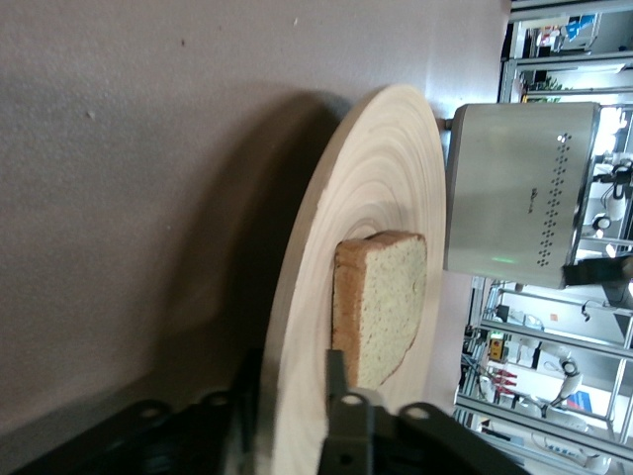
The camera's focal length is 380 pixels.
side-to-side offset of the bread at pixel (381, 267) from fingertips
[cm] Right 4.6 centimetres.
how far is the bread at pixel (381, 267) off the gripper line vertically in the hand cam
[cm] Up 4.2 centimetres.
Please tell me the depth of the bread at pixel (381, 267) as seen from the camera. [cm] About 22.5 centimetres.
